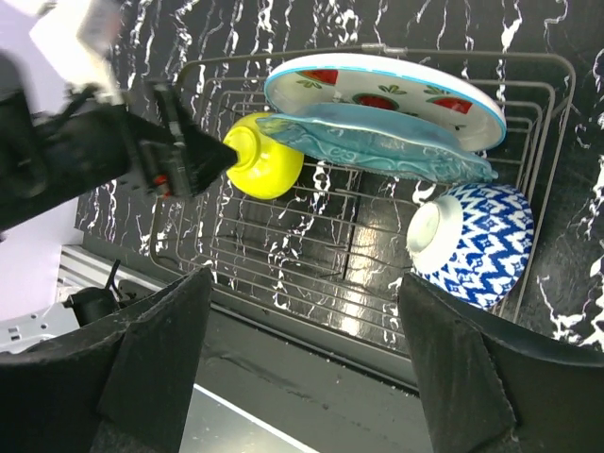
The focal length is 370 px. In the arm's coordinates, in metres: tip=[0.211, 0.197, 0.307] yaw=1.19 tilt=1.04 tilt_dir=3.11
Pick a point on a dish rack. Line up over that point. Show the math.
Dish rack: at (560, 104)
Going straight down, the gripper lands at: (440, 263)
Error right in the picture ≈ 0.116 m
Error up in the picture ≈ 0.153 m
Picture right, in the arm's axes = (cos(yaw), sin(yaw)) = (cos(1.19), sin(1.19)) = (0.372, 0.928)
Picture up, in the arm's axes = (-sin(yaw), cos(yaw)) = (-0.928, 0.372)
Move = error right × picture right + error up × picture up = 0.116 × (0.372, 0.928) + 0.153 × (-0.928, 0.372) = (-0.099, 0.165) m
Target = tip + move = (0.211, 0.197) + (-0.099, 0.165) = (0.112, 0.362) m
Length of the move = √((-0.099)² + 0.165²) = 0.192 m
Lined up to begin with (within 0.02 m)? 0.192 ≥ 0.02, so no
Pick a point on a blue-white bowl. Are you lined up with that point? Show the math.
Blue-white bowl: at (477, 243)
Going straight down, the gripper lands at: (440, 263)
Error right in the picture ≈ 0.049 m
Error up in the picture ≈ 0.017 m
Picture right, in the arm's axes = (cos(yaw), sin(yaw)) = (cos(1.19), sin(1.19)) = (0.372, 0.928)
Picture up, in the arm's axes = (-sin(yaw), cos(yaw)) = (-0.928, 0.372)
Move = error right × picture right + error up × picture up = 0.049 × (0.372, 0.928) + 0.017 × (-0.928, 0.372) = (0.002, 0.052) m
Target = tip + move = (0.211, 0.197) + (0.002, 0.052) = (0.213, 0.249) m
Length of the move = √(0.002² + 0.052²) = 0.052 m
Lined up (within 0.02 m)? 0.052 ≥ 0.02, so no
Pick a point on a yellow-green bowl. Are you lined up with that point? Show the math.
Yellow-green bowl: at (269, 163)
Going straight down, the gripper lands at: (440, 263)
Error right in the picture ≈ -0.174 m
Error up in the picture ≈ 0.117 m
Picture right, in the arm's axes = (cos(yaw), sin(yaw)) = (cos(1.19), sin(1.19)) = (0.372, 0.928)
Picture up, in the arm's axes = (-sin(yaw), cos(yaw)) = (-0.928, 0.372)
Move = error right × picture right + error up × picture up = -0.174 × (0.372, 0.928) + 0.117 × (-0.928, 0.372) = (-0.173, -0.118) m
Target = tip + move = (0.211, 0.197) + (-0.173, -0.118) = (0.038, 0.079) m
Length of the move = √((-0.173)² + (-0.118)²) = 0.209 m
Lined up (within 0.02 m)? 0.209 ≥ 0.02, so no
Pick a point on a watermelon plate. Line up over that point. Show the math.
Watermelon plate: at (377, 90)
Going straight down, the gripper lands at: (440, 263)
Error right in the picture ≈ -0.016 m
Error up in the picture ≈ 0.139 m
Picture right, in the arm's axes = (cos(yaw), sin(yaw)) = (cos(1.19), sin(1.19)) = (0.372, 0.928)
Picture up, in the arm's axes = (-sin(yaw), cos(yaw)) = (-0.928, 0.372)
Move = error right × picture right + error up × picture up = -0.016 × (0.372, 0.928) + 0.139 × (-0.928, 0.372) = (-0.135, 0.037) m
Target = tip + move = (0.211, 0.197) + (-0.135, 0.037) = (0.076, 0.234) m
Length of the move = √((-0.135)² + 0.037²) = 0.140 m
Lined up to begin with (within 0.02 m)? 0.140 ≥ 0.02, so no
